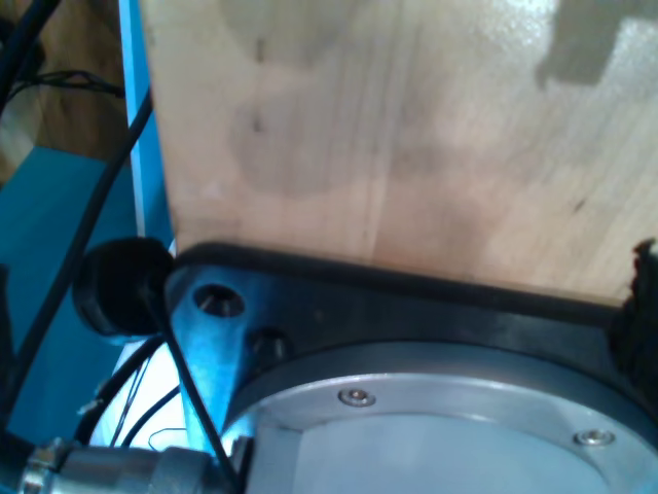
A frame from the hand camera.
- Estimate how far the point at <135, 307> lies from the point at <590, 435> in the physical scene. No need to be exact. Say it as you would aloud.
- Eleven centimetres.
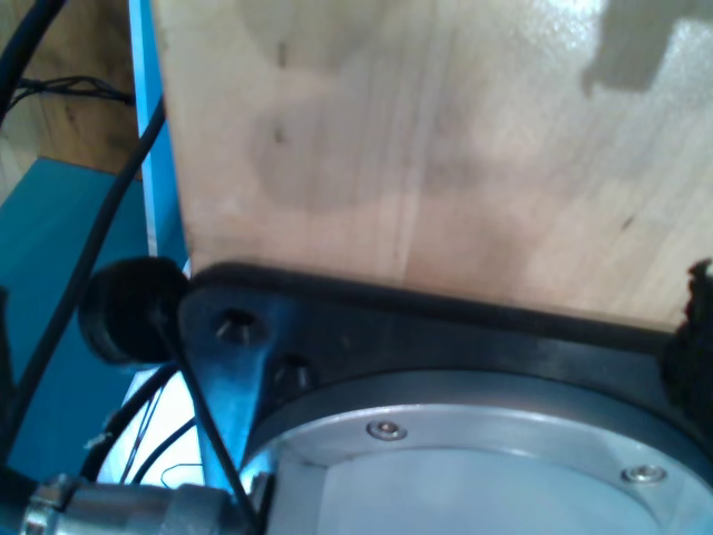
- Estimate how far the point at <59, 79> lies from the point at <529, 232> in the physical scene. No need to be exact. Say it as you would aloud.
- One hundred twenty-five centimetres.
